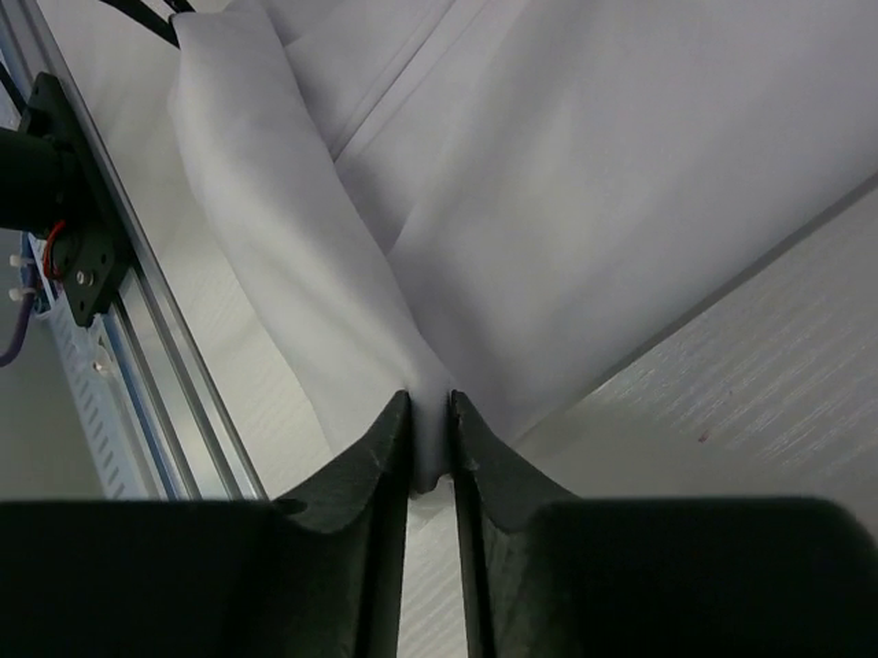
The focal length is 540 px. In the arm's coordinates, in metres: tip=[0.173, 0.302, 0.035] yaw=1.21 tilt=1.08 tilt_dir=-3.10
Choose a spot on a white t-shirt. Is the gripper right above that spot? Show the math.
White t-shirt: at (590, 178)
Spot straight below the gripper: (429, 405)
Error right in the image: about 0.038 m
Error up in the image: about 0.064 m
Image right, in the arm's axes = (cos(yaw), sin(yaw)) = (cos(1.21), sin(1.21)) = (0.353, 0.936)
Image up, in the arm's axes = (-sin(yaw), cos(yaw)) = (-0.936, 0.353)
Move = error right * image right + error up * image up = 0.038 * (0.353, 0.936) + 0.064 * (-0.936, 0.353) = (-0.046, 0.058) m
Goal = tip + move = (0.173, 0.302) + (-0.046, 0.058) = (0.127, 0.360) m
Distance to move = sqrt((-0.046)^2 + 0.058^2) = 0.074 m
Lined up (within 0.02 m)? 0.074 >= 0.02, so no
